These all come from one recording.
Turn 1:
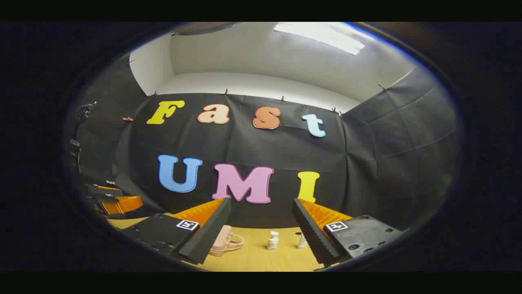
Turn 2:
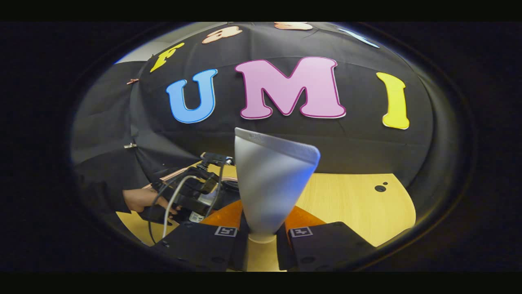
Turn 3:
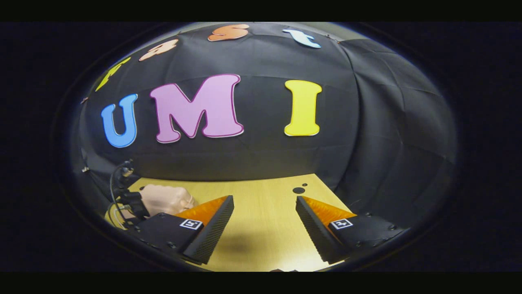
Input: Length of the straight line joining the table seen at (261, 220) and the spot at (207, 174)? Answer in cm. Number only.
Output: 35.4
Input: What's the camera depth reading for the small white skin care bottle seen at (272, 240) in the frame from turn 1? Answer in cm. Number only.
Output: 40.9
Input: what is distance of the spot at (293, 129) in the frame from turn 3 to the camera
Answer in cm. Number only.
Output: 48.3
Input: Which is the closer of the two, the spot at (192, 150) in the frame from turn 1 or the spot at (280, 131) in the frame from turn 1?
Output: spot at (192, 150) in the frame from turn 1
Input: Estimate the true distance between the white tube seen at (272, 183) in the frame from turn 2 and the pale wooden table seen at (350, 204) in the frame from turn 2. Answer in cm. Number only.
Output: 40.9
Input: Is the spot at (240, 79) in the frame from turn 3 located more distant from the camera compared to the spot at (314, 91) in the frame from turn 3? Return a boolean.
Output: False
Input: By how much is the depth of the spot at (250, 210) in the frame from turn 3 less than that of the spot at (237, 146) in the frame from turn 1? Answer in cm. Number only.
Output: 36.8
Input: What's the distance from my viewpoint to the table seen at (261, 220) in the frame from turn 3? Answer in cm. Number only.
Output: 36.6
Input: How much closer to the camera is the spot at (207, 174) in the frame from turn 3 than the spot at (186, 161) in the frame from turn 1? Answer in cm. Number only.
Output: 15.1
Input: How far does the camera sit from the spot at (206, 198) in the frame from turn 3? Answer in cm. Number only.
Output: 48.4
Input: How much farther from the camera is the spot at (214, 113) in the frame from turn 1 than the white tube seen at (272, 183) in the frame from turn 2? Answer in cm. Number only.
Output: 73.2
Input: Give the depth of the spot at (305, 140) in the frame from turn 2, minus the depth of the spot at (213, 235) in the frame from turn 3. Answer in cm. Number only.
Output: 37.6
